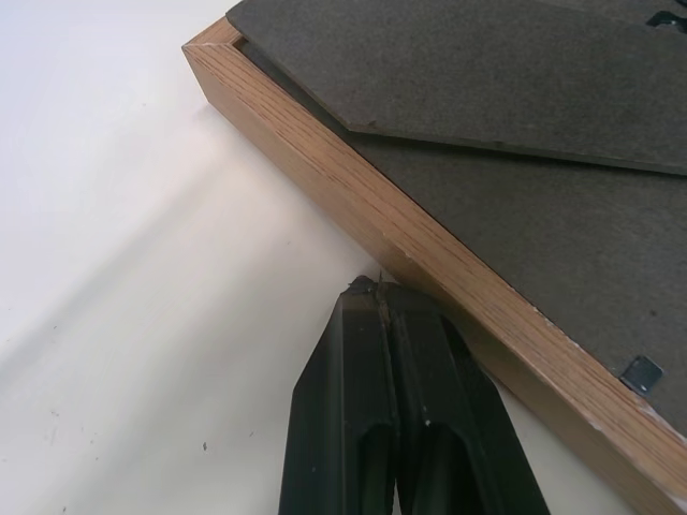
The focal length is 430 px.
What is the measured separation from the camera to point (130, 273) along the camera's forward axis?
11.1cm

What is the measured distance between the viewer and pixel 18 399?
0.101 m

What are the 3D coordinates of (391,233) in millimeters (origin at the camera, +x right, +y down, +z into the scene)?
(9, -5, 84)

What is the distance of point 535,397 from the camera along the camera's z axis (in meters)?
0.082

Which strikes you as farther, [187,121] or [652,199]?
[187,121]

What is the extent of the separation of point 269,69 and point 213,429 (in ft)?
0.280

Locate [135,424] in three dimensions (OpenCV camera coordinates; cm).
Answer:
(-4.8, 3.8, 9.7)

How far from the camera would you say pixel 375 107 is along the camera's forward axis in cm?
9.1

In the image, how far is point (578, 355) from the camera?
7.7 centimetres

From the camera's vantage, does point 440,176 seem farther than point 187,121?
No

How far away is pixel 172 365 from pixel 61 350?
0.029m

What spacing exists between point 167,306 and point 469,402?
0.078m

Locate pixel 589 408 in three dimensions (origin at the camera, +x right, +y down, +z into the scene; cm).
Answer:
(4.3, 2.6, 7.4)

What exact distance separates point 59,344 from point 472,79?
11.9 centimetres

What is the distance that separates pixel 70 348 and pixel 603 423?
0.118 m

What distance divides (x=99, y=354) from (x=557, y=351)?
10.3 centimetres

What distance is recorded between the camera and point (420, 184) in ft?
0.292

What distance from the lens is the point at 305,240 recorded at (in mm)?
112

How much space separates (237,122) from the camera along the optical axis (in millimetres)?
108

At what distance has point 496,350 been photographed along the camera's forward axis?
0.267 ft
